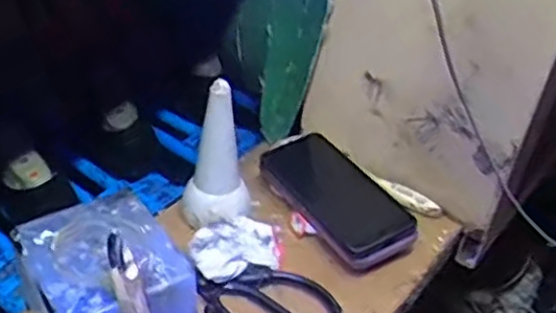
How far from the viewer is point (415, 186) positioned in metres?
0.700

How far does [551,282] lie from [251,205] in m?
0.674

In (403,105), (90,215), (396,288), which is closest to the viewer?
(90,215)

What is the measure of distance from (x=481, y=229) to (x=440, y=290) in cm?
44.8

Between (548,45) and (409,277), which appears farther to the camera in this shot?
(409,277)

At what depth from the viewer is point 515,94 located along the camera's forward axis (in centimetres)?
59.1

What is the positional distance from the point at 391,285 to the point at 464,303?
525 millimetres

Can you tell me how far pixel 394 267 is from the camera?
24.36 inches

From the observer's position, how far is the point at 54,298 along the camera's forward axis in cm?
41.2

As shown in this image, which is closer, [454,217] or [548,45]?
[548,45]

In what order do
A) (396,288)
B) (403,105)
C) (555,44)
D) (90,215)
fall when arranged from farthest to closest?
(403,105) → (396,288) → (555,44) → (90,215)

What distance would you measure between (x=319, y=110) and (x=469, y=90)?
174 millimetres

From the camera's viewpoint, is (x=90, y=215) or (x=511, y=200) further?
(x=511, y=200)

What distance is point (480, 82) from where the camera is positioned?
601 millimetres

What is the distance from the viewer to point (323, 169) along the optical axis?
70.3 centimetres

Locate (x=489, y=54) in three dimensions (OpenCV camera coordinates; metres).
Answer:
(0.176, -0.084, 0.583)

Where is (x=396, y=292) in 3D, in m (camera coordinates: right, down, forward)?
(0.104, 0.121, 0.600)

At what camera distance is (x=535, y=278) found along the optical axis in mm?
1114

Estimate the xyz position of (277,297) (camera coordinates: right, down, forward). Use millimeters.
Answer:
(-1, 122, 575)

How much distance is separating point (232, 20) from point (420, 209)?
0.298 m

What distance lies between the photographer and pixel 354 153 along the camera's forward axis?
28.69 inches

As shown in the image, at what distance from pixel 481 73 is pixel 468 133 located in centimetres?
6.2

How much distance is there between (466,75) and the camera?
0.604 m
